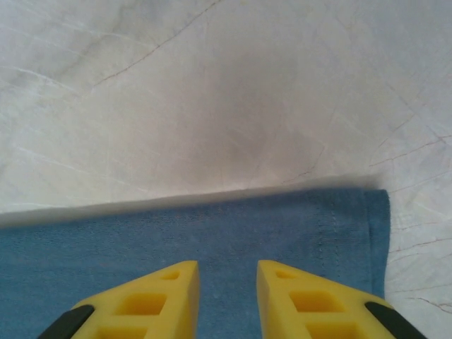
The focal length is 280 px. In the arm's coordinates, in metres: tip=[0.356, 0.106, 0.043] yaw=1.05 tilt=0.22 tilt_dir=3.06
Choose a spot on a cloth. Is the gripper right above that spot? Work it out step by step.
Cloth: at (330, 233)
Where the gripper would land: (233, 231)
Offset right in the picture: about 0.041 m
Offset up in the picture: about 0.001 m
Picture right, in the arm's axes = (cos(yaw), sin(yaw)) = (cos(1.05), sin(1.05)) = (0.498, 0.867)
Picture up, in the arm's axes = (-sin(yaw), cos(yaw)) = (-0.867, 0.498)
Move = offset right * picture right + offset up * picture up = 0.041 * (0.498, 0.867) + 0.001 * (-0.867, 0.498) = (0.020, 0.036) m
Target = tip + move = (0.356, 0.106) + (0.020, 0.036) = (0.376, 0.142) m
Length of the move = sqrt(0.020^2 + 0.036^2) = 0.041 m
Lined up (within 0.02 m)? 0.041 >= 0.02, so no
